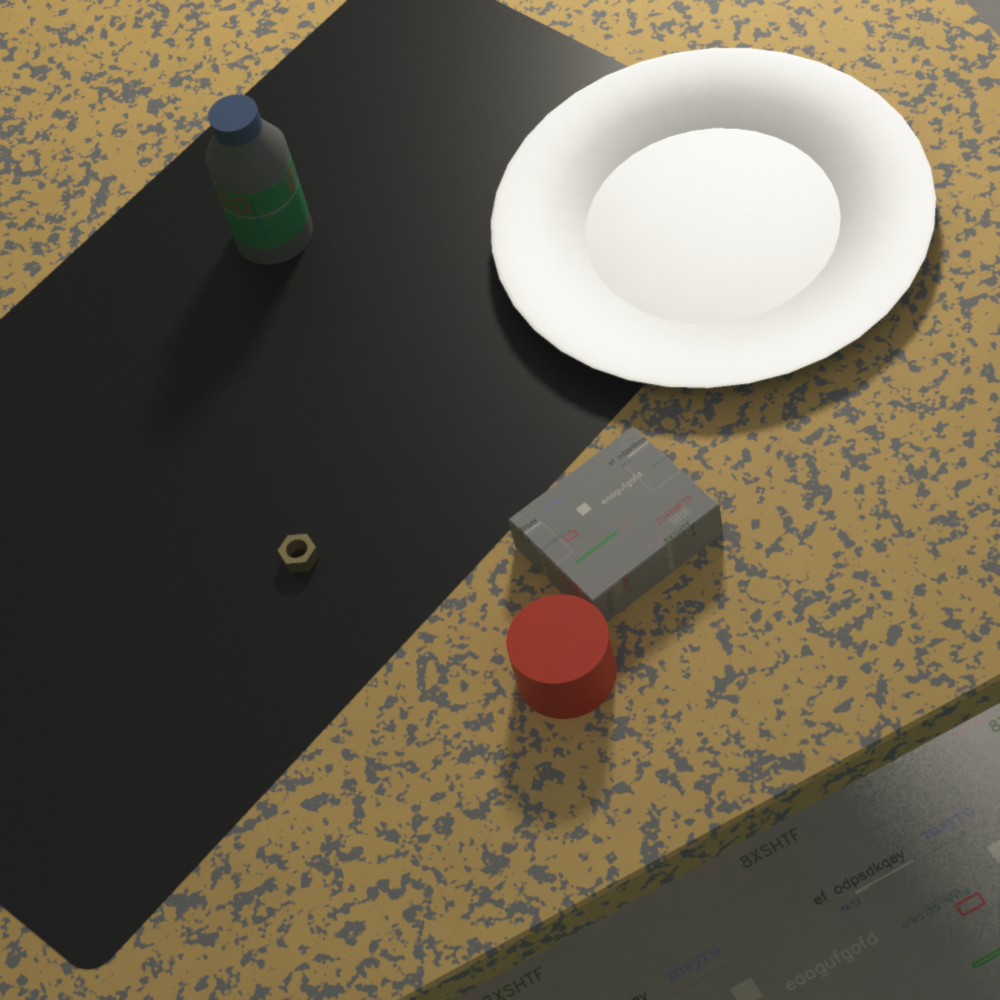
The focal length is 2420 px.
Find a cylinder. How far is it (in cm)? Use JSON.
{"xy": [561, 656], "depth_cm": 128.0}
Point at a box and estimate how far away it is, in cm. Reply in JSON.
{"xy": [616, 525], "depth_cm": 133.2}
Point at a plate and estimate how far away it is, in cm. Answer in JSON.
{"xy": [713, 217], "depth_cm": 147.9}
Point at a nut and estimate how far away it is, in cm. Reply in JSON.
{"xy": [295, 545], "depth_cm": 138.7}
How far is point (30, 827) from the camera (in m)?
1.313
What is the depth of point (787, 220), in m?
1.469
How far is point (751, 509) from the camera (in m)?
1.360
